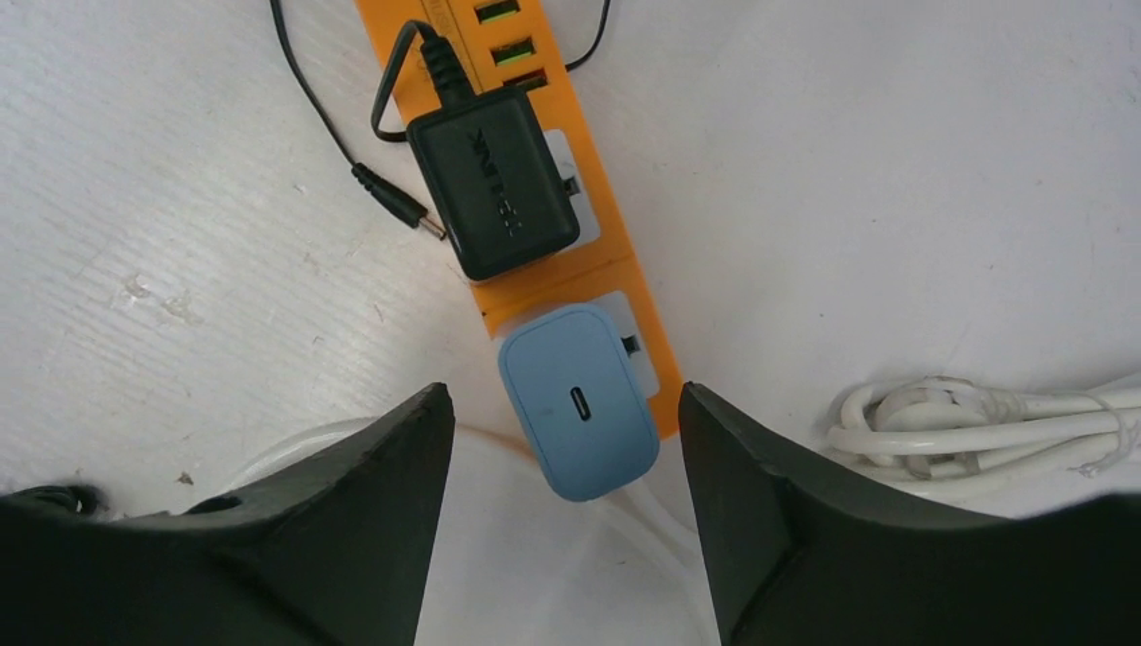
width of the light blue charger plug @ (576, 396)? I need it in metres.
Around 0.027 metres across.
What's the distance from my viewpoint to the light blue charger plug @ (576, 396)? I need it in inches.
It's about 4.9 inches away.
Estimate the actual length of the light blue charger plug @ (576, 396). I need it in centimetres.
I'd say 4.0 centimetres.
